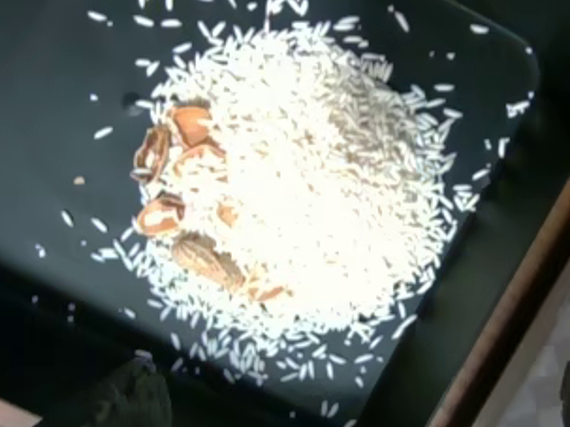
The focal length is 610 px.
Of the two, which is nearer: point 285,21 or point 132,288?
point 285,21

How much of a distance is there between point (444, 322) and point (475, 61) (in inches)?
3.60

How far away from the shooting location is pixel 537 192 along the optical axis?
18.6 centimetres

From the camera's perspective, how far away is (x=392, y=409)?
21.8 centimetres

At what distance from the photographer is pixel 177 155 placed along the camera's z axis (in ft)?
0.71

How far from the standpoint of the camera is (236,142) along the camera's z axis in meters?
0.21

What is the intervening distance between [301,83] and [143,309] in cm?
10.0

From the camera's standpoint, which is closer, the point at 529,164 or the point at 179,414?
the point at 529,164

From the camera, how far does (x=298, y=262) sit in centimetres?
21.8

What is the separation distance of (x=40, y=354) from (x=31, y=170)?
0.06m

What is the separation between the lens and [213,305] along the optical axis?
9.03 inches

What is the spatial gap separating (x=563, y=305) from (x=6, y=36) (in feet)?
0.72

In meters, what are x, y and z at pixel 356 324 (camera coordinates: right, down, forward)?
(0.027, 0.041, 0.226)

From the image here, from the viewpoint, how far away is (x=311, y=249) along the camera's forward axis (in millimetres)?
216

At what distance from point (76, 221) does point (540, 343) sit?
17.5cm

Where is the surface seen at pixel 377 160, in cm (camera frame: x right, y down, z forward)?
(3.2, -1.8, 20.7)

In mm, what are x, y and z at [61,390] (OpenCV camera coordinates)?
(-71, 57, 211)

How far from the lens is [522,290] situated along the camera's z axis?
0.22m

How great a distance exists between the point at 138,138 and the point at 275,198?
0.05m

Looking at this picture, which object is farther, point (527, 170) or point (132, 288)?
point (132, 288)

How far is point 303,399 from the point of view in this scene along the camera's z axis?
0.23 m
